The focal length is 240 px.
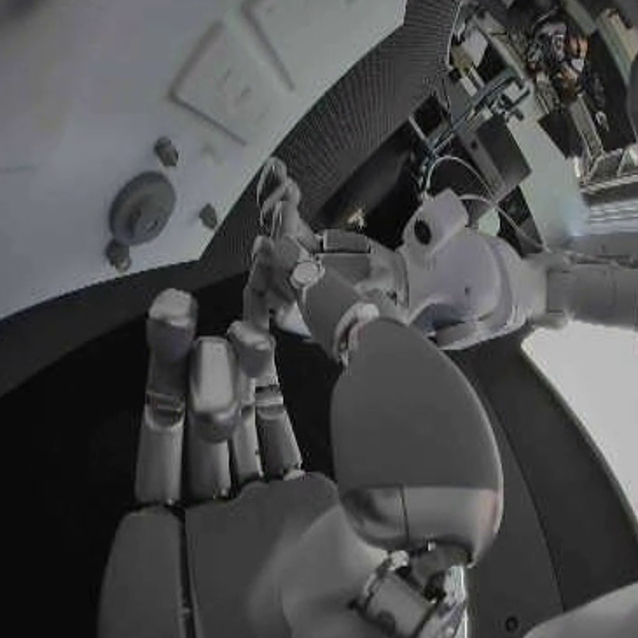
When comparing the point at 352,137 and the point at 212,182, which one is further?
the point at 352,137

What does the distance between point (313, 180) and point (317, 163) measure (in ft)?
0.200

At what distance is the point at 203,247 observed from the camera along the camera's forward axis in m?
0.310

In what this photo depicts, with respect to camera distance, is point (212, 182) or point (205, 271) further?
point (205, 271)

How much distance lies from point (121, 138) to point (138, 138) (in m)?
0.014

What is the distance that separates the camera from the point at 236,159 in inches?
8.88

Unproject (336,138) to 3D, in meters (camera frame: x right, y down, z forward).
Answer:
(0.033, -0.253, 0.372)

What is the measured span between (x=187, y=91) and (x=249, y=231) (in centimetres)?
30.7

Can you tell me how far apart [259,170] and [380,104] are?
0.264 meters

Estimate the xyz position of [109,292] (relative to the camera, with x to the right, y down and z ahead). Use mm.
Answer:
(-232, -28, 197)

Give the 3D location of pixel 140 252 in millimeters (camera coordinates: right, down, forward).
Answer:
(-185, -59, 200)

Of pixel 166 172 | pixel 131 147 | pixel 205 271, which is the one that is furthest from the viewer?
pixel 205 271

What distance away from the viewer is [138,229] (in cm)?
15.2

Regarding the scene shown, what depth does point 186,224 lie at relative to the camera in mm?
237

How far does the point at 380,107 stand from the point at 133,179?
424 mm

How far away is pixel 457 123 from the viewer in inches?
35.64

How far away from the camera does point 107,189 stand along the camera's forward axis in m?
0.118

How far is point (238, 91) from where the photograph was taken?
0.147 m

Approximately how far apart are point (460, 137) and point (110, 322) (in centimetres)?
141.4

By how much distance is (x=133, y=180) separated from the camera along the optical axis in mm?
136

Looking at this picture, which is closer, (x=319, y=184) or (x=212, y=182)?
(x=212, y=182)

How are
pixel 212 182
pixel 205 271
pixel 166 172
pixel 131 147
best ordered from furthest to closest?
pixel 205 271 > pixel 212 182 > pixel 166 172 > pixel 131 147

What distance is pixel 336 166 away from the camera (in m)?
0.488
